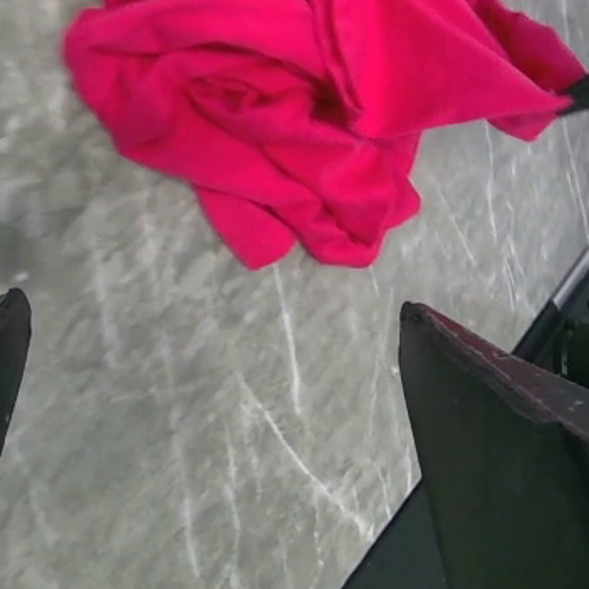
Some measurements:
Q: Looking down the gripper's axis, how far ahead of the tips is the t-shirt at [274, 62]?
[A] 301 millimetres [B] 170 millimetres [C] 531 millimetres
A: B
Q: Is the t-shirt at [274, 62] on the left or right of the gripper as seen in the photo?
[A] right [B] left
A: A
